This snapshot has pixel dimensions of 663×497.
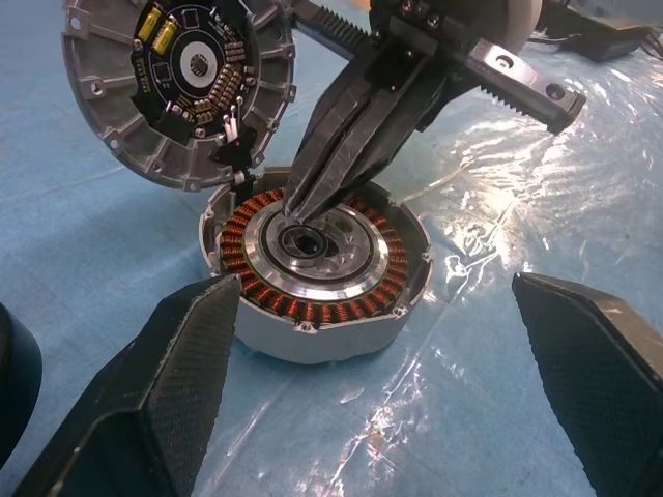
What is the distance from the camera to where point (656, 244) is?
27.3 cm

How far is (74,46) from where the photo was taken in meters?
0.114

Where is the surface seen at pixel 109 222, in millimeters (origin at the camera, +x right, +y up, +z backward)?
(-102, 14, -185)

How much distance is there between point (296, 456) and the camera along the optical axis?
13.0 cm

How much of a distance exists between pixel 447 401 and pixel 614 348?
100mm

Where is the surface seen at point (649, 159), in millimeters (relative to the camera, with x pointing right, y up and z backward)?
(299, 87, -375)

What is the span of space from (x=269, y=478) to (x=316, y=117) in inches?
4.69

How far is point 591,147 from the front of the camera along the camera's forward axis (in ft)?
1.202

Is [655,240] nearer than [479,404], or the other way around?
[479,404]

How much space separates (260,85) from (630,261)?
247 mm

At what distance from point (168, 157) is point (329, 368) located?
0.327 feet

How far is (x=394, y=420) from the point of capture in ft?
0.481

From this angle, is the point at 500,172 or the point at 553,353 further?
the point at 500,172

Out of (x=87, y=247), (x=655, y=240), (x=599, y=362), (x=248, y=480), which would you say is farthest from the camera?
(x=655, y=240)

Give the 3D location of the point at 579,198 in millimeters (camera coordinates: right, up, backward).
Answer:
(183, 40, -296)

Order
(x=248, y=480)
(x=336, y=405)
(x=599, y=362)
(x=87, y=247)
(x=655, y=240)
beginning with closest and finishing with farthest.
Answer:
(x=599, y=362) → (x=248, y=480) → (x=336, y=405) → (x=87, y=247) → (x=655, y=240)

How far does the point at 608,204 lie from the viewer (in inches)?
11.76

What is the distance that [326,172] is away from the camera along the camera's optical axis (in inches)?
5.26

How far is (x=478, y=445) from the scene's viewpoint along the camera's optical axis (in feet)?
0.480

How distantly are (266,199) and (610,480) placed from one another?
0.149 m

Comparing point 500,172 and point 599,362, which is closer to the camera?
point 599,362

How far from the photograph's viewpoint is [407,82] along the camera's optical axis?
0.464 feet

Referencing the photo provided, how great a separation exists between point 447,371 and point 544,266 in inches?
4.19
